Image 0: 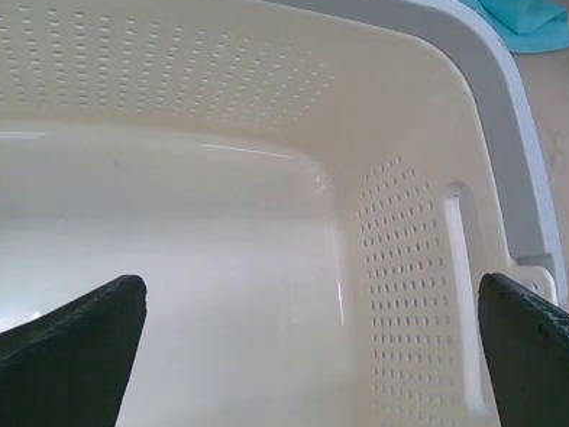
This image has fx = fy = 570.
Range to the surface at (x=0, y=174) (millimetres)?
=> 346 millimetres.
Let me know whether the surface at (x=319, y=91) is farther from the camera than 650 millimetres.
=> No.
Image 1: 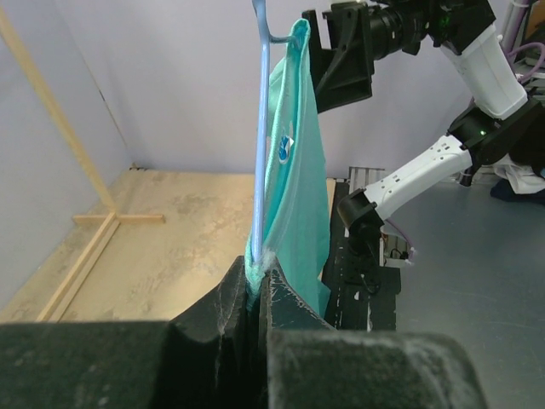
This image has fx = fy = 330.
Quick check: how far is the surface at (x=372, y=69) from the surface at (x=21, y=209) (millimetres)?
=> 839 millimetres.
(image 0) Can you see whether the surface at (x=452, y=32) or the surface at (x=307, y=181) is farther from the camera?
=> The surface at (x=307, y=181).
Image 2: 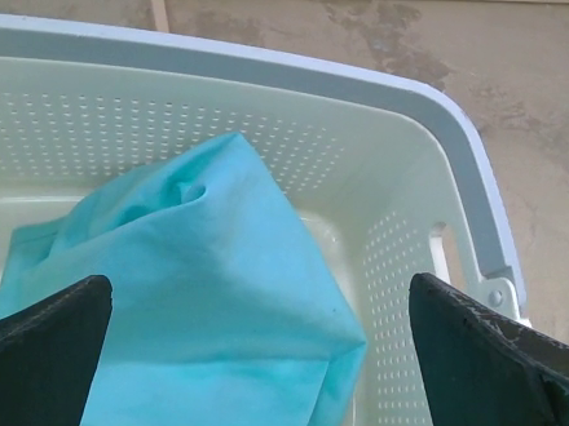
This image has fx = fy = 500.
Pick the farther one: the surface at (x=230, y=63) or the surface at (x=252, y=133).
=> The surface at (x=252, y=133).
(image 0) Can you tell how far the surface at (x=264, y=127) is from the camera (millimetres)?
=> 368 millimetres.
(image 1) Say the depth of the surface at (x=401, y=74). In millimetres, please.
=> 764 millimetres.
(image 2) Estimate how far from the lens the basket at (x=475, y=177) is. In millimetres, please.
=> 293 millimetres.
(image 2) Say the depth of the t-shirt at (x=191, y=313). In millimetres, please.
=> 297 millimetres.
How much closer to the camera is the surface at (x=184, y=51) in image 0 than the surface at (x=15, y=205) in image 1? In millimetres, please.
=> 501 millimetres.
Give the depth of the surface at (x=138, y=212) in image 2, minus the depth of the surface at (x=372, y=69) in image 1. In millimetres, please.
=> -89 millimetres.
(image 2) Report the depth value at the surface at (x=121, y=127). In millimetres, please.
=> 330 millimetres.
